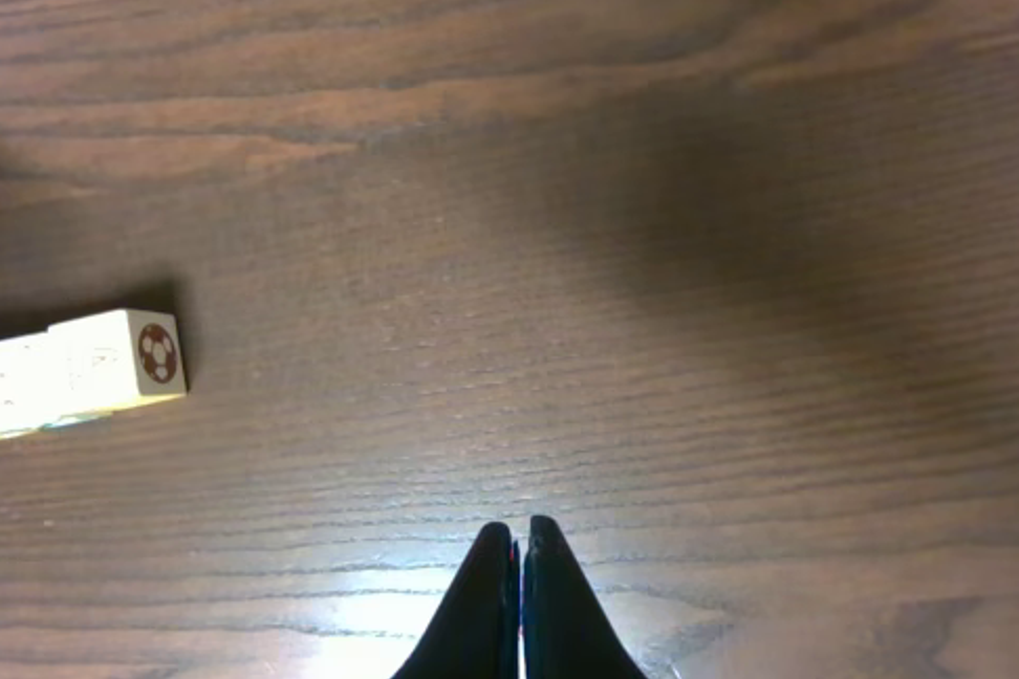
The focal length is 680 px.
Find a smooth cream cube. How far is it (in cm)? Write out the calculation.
Position in the image: (120, 342)
Endpoints: (109, 313), (126, 408)
Apparent size = √((126 - 109)² + (408 - 313)²) = 97 px
Physical size ≈ 3.2 cm
Depth = focal length · physical size / apparent size = 680 · 3.2 / 97 = 22.4 cm
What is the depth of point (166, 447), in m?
0.25
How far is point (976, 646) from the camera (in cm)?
21.5
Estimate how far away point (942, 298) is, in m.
0.22
